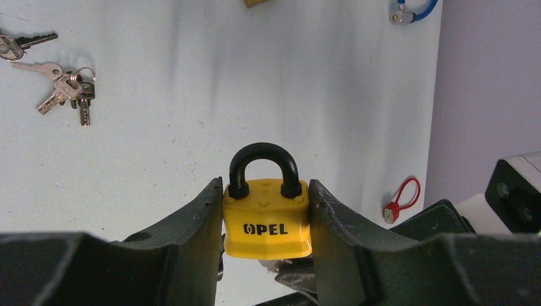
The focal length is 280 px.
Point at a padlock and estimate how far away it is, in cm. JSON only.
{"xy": [265, 203], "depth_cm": 13.2}
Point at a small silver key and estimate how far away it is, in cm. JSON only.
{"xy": [64, 92], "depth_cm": 23.7}
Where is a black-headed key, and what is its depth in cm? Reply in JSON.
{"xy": [14, 46], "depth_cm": 22.0}
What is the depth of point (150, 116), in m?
0.28
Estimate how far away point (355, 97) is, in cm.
47.0
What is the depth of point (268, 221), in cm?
13.3
